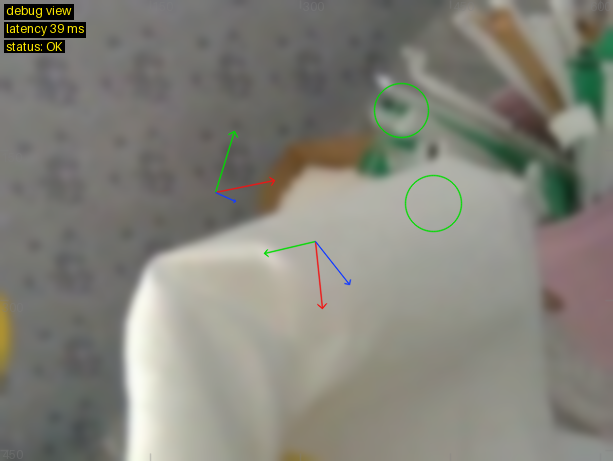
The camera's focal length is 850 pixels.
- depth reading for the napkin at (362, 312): 97mm
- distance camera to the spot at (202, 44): 746mm
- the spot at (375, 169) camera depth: 410mm
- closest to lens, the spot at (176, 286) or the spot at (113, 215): the spot at (176, 286)
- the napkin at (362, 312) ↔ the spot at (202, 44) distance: 679mm
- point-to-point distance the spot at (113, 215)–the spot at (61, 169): 67mm
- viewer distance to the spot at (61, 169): 703mm
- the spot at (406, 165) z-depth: 411mm
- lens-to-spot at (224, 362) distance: 83mm
